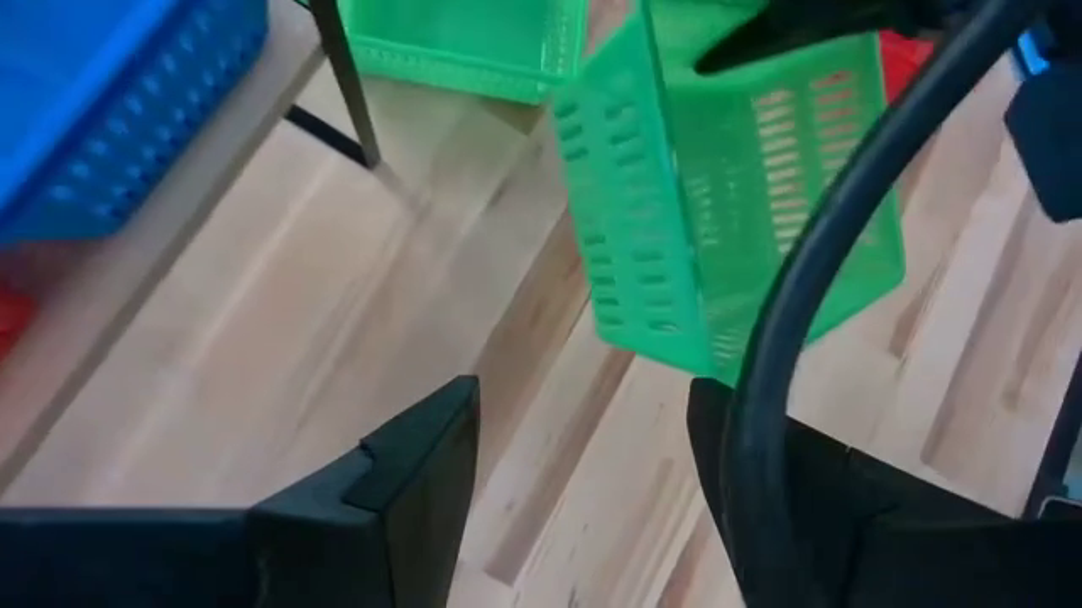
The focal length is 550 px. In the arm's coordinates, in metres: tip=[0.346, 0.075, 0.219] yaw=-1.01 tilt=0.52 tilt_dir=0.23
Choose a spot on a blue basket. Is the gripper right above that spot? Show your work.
Blue basket: pixel (122, 68)
Where the gripper would land: (495, 391)
Gap right in the image ≈ -0.104 m
Gap up in the image ≈ 0.076 m
Image right, in the arm's axes = (cos(yaw), sin(yaw)) = (cos(-1.01), sin(-1.01)) = (0.532, -0.847)
Image up, in the arm's axes = (-sin(yaw), cos(yaw)) = (0.847, 0.532)
Move = gap right * image right + gap up * image up = -0.104 * (0.532, -0.847) + 0.076 * (0.847, 0.532) = (0.009, 0.129) m
Target = tip + move = (0.346, 0.075) + (0.009, 0.129) = (0.355, 0.204) m
Length of the move = sqrt(0.009^2 + 0.129^2) = 0.129 m
Lined up (within 0.02 m)? 0.129 >= 0.02, so no
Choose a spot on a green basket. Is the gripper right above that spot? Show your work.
Green basket: pixel (504, 34)
Where the gripper would land: (495, 391)
Gap right in the image ≈ 0.002 m
Gap up in the image ≈ 0.229 m
Image right, in the arm's axes = (cos(yaw), sin(yaw)) = (cos(-1.01), sin(-1.01)) = (0.532, -0.847)
Image up, in the arm's axes = (-sin(yaw), cos(yaw)) = (0.847, 0.532)
Move = gap right * image right + gap up * image up = 0.002 * (0.532, -0.847) + 0.229 * (0.847, 0.532) = (0.195, 0.120) m
Target = tip + move = (0.346, 0.075) + (0.195, 0.120) = (0.541, 0.195) m
Length of the move = sqrt(0.195^2 + 0.120^2) = 0.229 m
Lined up (within 0.02 m)? 0.229 >= 0.02, so no
